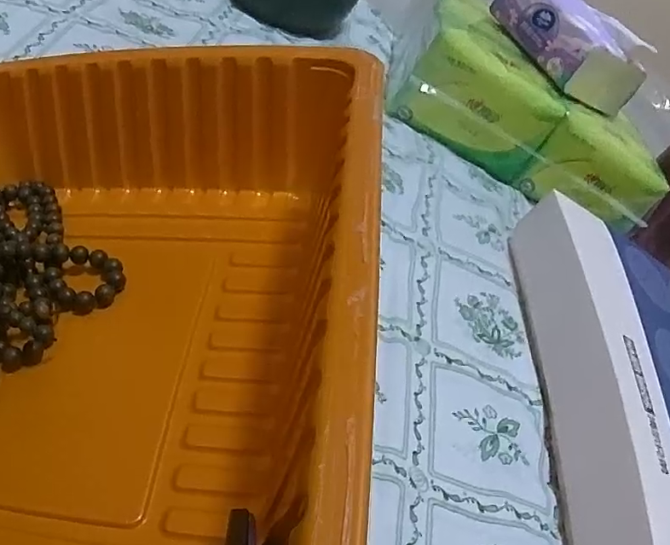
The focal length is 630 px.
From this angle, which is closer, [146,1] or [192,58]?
[192,58]

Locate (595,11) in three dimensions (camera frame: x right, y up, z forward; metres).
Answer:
(0.251, 0.256, 0.542)

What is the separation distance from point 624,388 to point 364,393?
0.267 m

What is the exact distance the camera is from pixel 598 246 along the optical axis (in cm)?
43.1

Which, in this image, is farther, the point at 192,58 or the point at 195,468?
the point at 192,58

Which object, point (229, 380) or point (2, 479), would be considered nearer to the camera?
point (2, 479)

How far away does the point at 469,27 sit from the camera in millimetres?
527

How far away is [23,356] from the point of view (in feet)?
0.678

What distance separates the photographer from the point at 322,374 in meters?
0.128

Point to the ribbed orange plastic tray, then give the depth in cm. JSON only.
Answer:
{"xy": [356, 262], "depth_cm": 15.1}

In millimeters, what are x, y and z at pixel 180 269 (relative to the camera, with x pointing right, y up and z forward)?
(-61, 2, 250)

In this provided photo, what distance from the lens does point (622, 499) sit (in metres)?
0.293

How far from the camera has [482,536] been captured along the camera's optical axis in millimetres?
286

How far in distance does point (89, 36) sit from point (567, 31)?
1.293 ft

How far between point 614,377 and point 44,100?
33.1 cm

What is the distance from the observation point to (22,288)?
22.7 centimetres

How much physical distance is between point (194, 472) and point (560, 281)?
0.983ft

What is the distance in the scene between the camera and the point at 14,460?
0.592ft
